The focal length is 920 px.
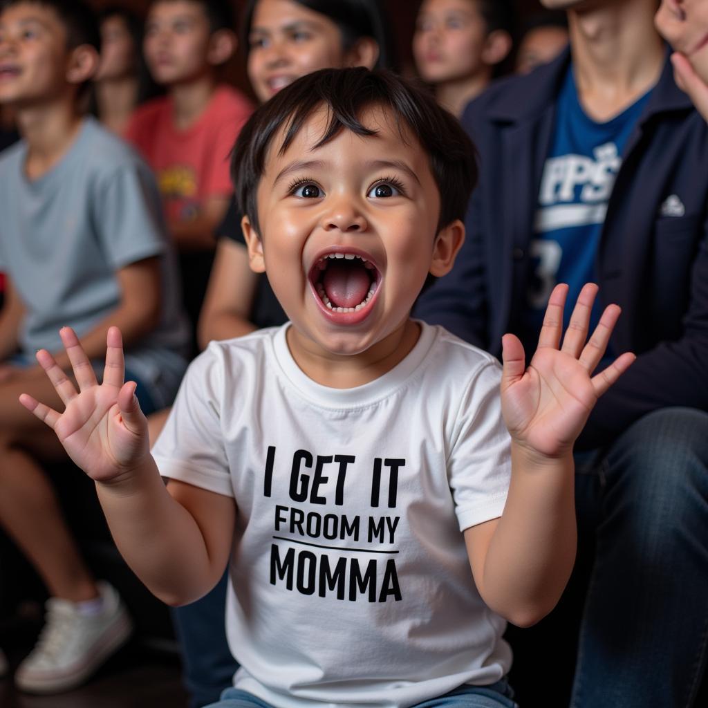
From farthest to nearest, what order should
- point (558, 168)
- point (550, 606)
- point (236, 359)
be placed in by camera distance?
point (558, 168), point (236, 359), point (550, 606)

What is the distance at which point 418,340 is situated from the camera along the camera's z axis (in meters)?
0.98

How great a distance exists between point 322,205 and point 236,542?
1.20 feet

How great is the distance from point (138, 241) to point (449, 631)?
106 cm

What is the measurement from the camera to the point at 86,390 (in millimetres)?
821

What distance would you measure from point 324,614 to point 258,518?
0.38 ft

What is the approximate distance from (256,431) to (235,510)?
9 centimetres

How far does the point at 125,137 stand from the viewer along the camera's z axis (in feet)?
9.51

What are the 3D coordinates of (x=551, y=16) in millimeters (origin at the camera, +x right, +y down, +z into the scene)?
(649, -1109, 3018)

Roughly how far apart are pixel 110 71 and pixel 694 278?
2.56 meters

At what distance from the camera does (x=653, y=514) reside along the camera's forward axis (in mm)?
962

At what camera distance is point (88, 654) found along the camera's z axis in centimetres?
152

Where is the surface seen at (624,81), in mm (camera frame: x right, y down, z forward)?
(408, -410, 1383)

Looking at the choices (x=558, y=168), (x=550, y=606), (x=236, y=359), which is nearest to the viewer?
(x=550, y=606)

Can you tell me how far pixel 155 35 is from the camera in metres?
2.80

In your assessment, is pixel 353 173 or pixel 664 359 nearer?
pixel 353 173

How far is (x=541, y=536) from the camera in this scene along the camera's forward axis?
78 cm

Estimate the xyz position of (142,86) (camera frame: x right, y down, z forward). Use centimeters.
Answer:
(-73, -93, 317)

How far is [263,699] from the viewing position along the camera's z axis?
0.94 metres

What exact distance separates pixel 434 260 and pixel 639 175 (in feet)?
1.54

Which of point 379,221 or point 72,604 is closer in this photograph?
point 379,221

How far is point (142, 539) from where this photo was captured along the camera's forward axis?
84cm
